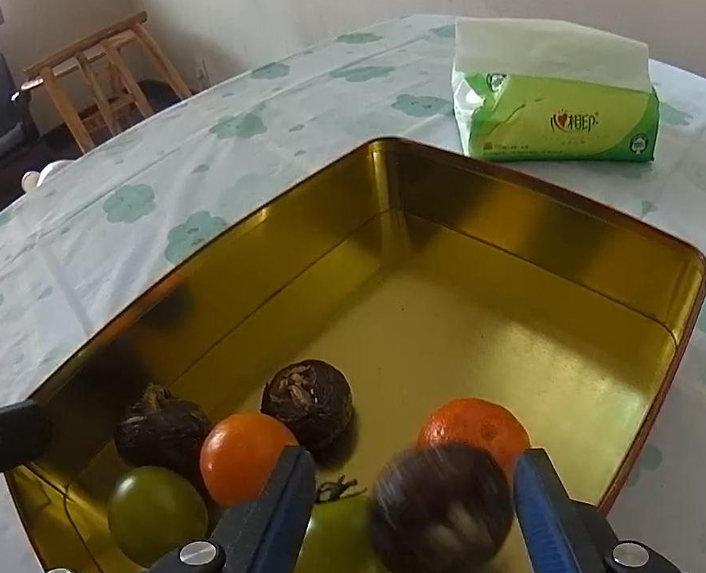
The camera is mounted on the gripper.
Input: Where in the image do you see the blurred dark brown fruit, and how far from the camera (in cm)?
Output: [440, 513], 11.5 cm
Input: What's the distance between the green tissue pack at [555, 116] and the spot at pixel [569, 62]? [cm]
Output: 3.9
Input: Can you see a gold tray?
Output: Yep.
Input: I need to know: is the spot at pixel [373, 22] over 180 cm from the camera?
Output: Nope.
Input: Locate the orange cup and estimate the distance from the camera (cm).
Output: Not in view.
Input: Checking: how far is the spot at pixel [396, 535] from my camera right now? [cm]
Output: 11.7
